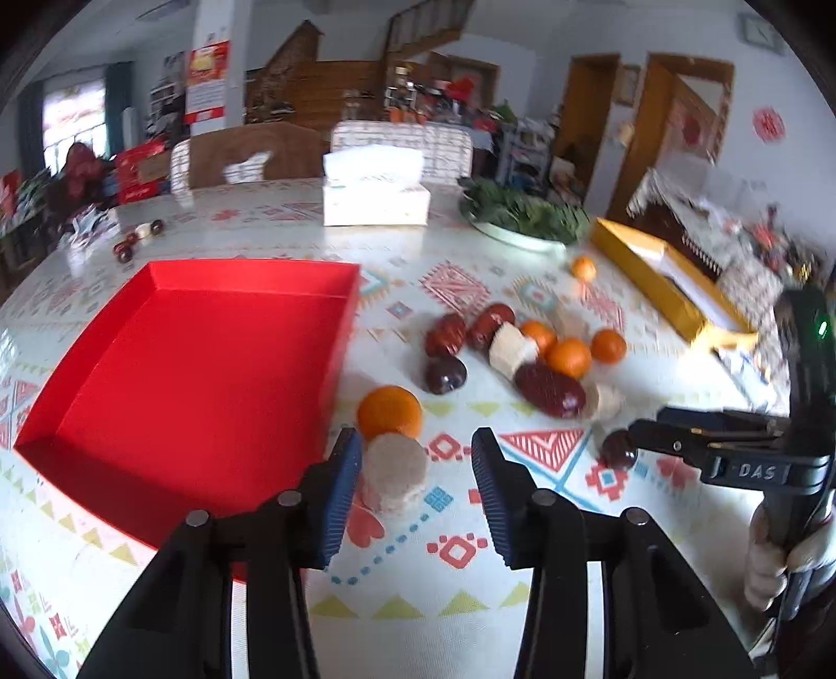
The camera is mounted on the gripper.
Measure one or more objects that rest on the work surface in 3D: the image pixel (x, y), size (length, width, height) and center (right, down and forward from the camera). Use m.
1. dark round fruit: [444, 375]; [0.026, 0.018, 0.022]; [0.017, 0.027, 0.206] m

